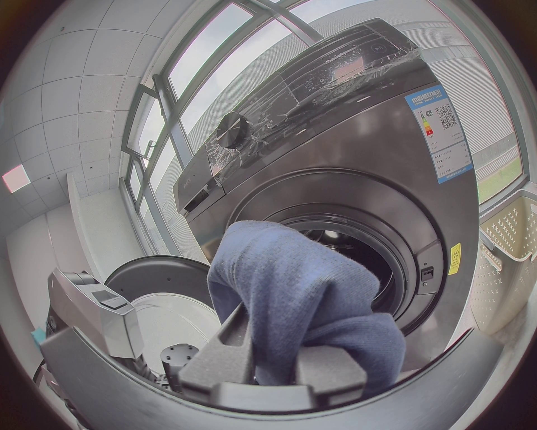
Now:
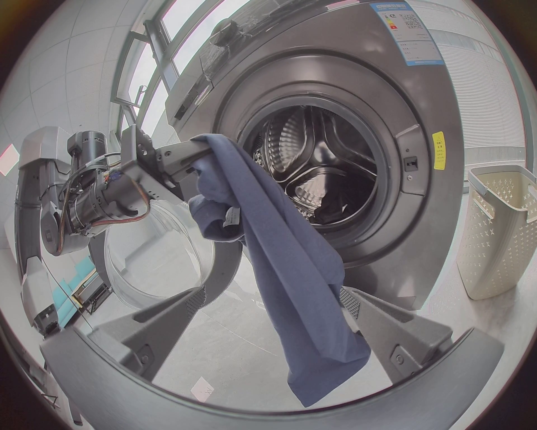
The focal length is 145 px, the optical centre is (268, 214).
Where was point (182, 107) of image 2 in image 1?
[193, 201]
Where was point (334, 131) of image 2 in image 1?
hidden
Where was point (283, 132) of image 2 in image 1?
hidden
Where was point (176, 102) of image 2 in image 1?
[185, 195]
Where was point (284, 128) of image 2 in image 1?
hidden
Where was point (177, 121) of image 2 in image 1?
[188, 213]
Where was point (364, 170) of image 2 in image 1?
hidden
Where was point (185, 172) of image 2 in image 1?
moved
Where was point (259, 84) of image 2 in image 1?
[276, 200]
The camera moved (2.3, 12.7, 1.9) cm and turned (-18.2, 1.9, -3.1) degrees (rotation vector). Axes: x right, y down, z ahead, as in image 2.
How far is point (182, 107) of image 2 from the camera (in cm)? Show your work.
In image 1: (193, 201)
Lens distortion: too large to triangulate
Estimated depth ≈ 27.5 cm
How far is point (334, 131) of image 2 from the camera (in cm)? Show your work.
In image 1: hidden, so can't triangulate
Estimated depth ≈ 40.5 cm
